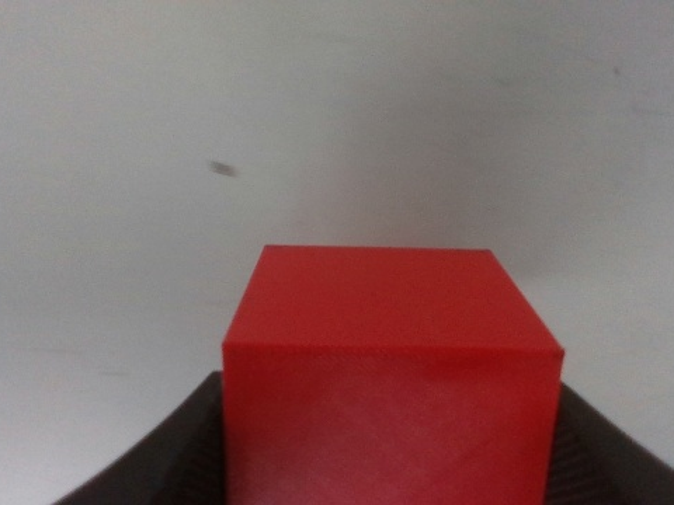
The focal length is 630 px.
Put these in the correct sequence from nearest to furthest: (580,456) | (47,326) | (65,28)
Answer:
(580,456), (65,28), (47,326)

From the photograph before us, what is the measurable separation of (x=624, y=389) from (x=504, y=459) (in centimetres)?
11.6

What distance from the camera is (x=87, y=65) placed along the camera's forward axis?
0.557ft

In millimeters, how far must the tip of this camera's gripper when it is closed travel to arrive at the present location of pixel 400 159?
82

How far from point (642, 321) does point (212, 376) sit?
0.137 metres

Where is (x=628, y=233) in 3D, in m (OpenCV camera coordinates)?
(0.084, -0.006, 0.184)

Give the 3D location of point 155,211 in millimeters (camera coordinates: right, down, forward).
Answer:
(-51, -12, 179)

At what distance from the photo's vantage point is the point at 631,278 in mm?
188

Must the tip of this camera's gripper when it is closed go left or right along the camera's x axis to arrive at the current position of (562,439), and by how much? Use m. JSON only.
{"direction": "right", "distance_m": 0.026}

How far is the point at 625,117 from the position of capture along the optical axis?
0.175m

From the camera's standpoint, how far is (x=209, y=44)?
0.168m

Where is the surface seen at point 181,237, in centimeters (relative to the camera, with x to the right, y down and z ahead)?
(-4.4, -0.4, 18.1)

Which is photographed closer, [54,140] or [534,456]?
[534,456]

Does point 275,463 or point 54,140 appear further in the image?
point 54,140

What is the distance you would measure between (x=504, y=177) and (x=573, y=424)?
0.096m

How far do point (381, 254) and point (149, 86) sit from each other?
8.0 cm

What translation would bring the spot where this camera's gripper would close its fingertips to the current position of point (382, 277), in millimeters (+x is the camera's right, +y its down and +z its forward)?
(1, -26, 9)

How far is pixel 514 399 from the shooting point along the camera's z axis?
99mm

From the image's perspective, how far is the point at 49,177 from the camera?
0.176m

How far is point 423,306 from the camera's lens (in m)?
0.113

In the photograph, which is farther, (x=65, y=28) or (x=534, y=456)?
(x=65, y=28)

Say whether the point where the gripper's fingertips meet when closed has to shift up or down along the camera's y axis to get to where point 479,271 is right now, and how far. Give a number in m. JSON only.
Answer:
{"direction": "up", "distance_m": 0.027}

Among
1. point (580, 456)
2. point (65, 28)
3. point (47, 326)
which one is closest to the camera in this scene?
point (580, 456)

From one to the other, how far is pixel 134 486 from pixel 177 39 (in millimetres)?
125

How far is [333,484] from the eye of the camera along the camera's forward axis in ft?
0.331

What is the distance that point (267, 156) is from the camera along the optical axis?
0.577 ft
